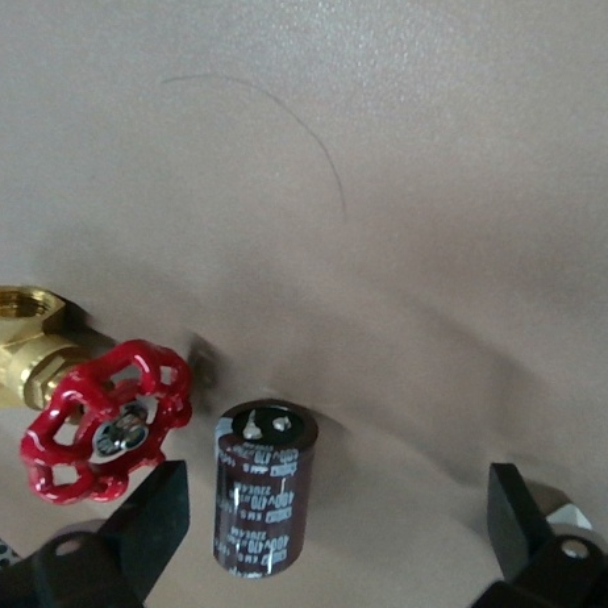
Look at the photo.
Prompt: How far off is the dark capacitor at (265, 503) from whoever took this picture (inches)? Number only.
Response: 5.7

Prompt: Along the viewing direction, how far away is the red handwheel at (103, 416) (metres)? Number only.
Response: 0.132

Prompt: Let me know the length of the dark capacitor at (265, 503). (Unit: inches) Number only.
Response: 2.1

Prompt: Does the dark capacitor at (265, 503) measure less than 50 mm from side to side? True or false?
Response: true

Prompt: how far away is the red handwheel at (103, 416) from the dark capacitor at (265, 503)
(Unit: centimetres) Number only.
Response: 5.0

